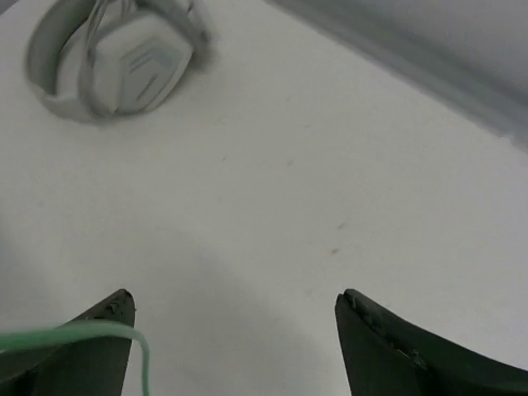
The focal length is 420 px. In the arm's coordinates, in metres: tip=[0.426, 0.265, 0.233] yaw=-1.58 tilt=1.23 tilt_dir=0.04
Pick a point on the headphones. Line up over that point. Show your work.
Headphones: pixel (138, 54)
Where the gripper would land: (277, 362)
Gap right in the picture: about -0.118 m
Gap up in the picture: about 0.288 m
Picture right, in the arm's axes = (cos(yaw), sin(yaw)) = (cos(-1.58), sin(-1.58)) = (-0.009, -1.000)
Picture up, in the arm's axes = (-sin(yaw), cos(yaw)) = (1.000, -0.009)
Move = gap right * picture right + gap up * picture up = -0.118 * (-0.009, -1.000) + 0.288 * (1.000, -0.009) = (0.289, 0.115) m
New position = tip + move = (0.426, 0.265) + (0.289, 0.115) = (0.715, 0.380) m
Length of the move = sqrt(0.289^2 + 0.115^2) = 0.311 m
Lined up to begin with (within 0.02 m)? 0.311 >= 0.02, so no
